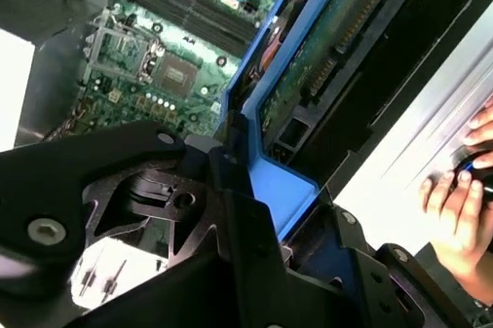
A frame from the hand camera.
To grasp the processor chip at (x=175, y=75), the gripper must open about 4.1 centimetres.
